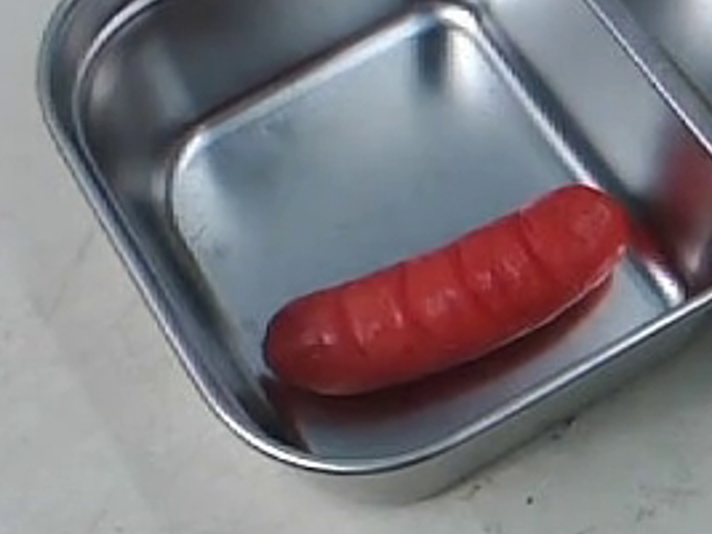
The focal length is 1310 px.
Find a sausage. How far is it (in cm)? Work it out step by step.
Position in the image: (401, 324)
Edges: (275, 375), (629, 226)
Apparent size = √((629 − 275)² + (375 − 226)²) = 384 px
Physical size ≈ 9.5 cm
Depth = focal length × physical size / apparent size = 1310 × 9.5 / 384 = 32.4 cm
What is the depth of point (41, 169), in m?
0.364
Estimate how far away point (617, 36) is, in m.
0.312
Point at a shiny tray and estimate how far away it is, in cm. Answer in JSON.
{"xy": [425, 25], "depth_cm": 37.0}
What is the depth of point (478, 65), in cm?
36.7
